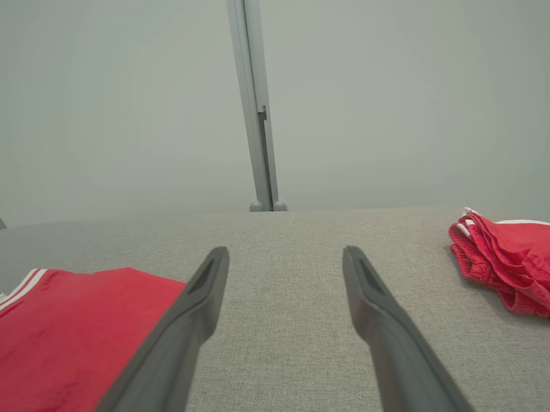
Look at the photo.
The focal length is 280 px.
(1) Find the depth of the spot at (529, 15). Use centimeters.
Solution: Roughly 56.6 centimeters.
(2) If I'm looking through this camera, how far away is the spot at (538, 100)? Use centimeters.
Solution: Its depth is about 62.6 centimeters.
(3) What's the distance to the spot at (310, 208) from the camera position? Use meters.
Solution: Roughly 0.828 meters.
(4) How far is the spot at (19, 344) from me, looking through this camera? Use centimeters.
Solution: 23.0 centimeters, roughly.
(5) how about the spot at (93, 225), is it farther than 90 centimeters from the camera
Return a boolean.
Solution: False
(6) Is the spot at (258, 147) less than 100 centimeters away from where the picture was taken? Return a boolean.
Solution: True
